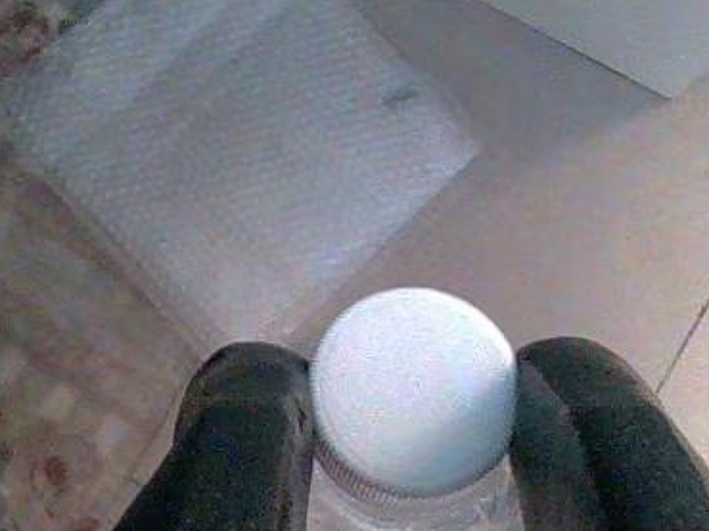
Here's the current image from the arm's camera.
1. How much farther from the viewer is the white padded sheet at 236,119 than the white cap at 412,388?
The white padded sheet at 236,119 is 56.1 cm farther back.
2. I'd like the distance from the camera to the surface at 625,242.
63.3 cm from the camera.
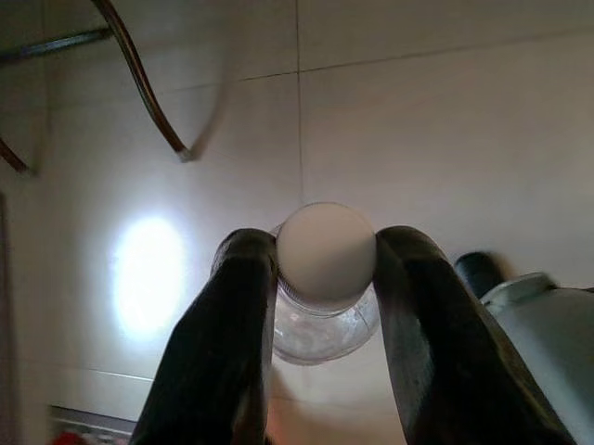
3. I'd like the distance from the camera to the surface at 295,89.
65.7 cm from the camera.
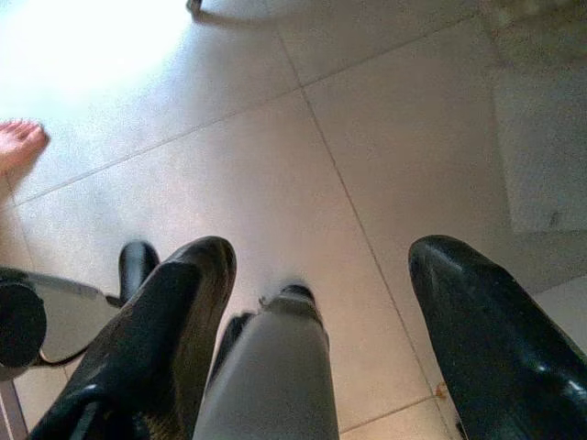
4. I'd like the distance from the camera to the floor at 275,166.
65.6 cm from the camera.
